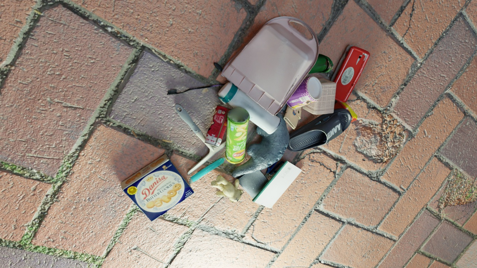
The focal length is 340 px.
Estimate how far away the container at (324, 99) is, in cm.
123.4
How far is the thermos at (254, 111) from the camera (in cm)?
112.7
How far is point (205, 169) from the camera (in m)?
1.23
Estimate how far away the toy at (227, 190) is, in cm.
126.9
